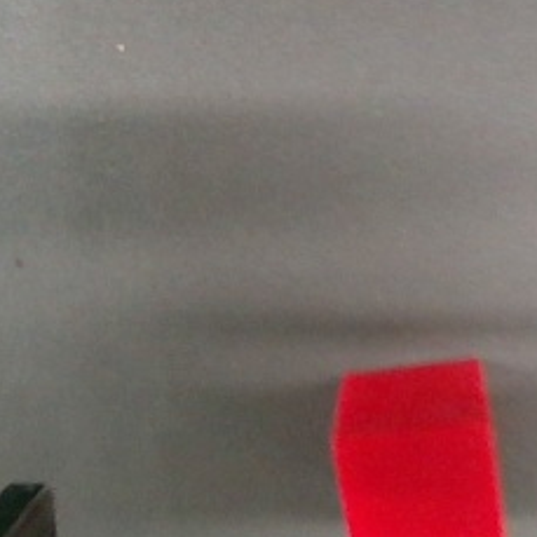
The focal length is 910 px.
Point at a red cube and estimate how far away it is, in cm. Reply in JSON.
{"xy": [420, 465], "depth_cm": 19.7}
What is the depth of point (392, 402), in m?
0.21
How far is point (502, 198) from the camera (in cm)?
21.8
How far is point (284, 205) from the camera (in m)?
0.22
